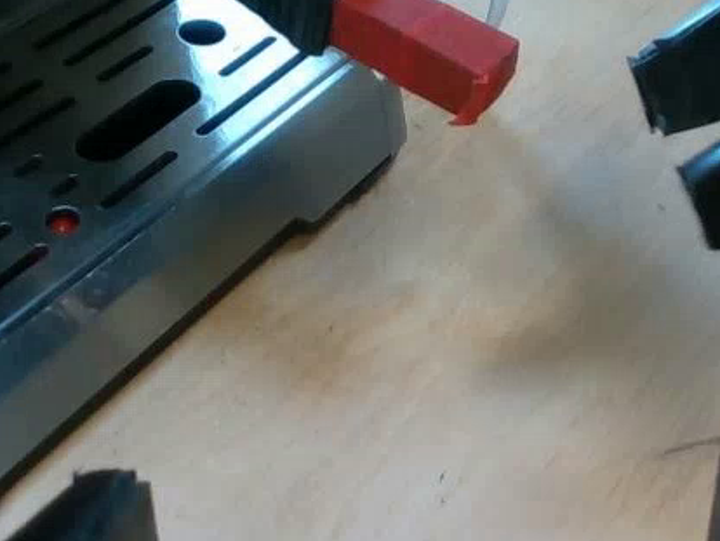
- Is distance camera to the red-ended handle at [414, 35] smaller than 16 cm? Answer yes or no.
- no
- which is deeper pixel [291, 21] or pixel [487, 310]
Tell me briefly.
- Pixel [487, 310] sits farther back.
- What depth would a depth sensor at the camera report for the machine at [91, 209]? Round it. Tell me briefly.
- I'd estimate 35 cm.
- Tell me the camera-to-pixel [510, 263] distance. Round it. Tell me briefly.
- Approximately 44 cm.
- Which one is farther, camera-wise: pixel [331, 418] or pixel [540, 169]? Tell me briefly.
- My answer is pixel [540, 169].
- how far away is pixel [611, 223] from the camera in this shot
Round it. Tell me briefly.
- It's about 46 cm away.
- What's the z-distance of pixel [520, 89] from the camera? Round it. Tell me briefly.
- It's roughly 52 cm from the lens.
